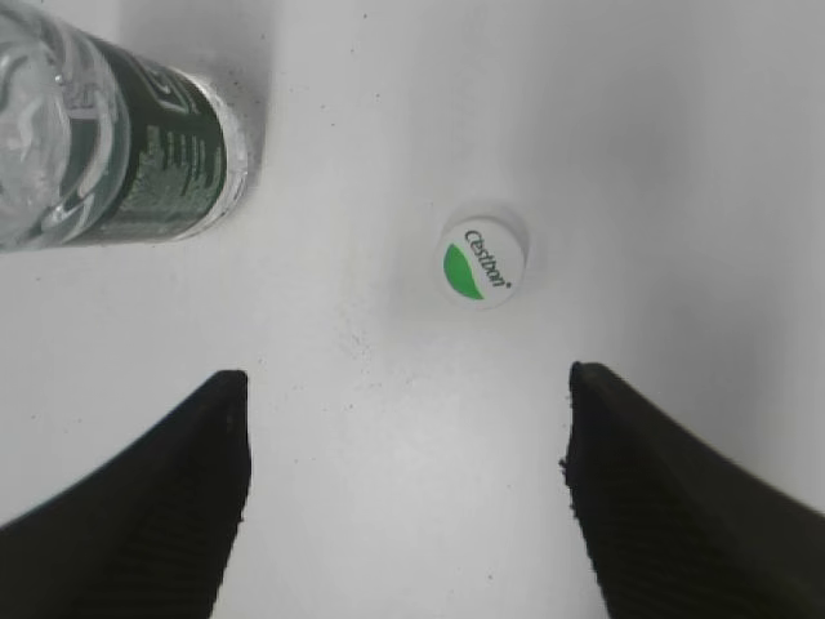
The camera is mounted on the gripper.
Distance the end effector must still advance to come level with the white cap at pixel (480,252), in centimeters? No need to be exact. 9 cm forward.
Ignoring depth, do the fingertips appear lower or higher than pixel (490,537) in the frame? The fingertips are higher in the frame.
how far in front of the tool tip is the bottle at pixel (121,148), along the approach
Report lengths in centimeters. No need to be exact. 5 cm from the fingertips.
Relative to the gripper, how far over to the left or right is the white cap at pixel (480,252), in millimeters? Maybe 25 mm to the right.
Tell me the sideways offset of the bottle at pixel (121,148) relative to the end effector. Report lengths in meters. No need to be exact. 0.07 m to the left, more or less.
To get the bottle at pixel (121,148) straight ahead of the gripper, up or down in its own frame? Shift up.
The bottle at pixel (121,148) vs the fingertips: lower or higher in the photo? The bottle at pixel (121,148) is higher in the photo.
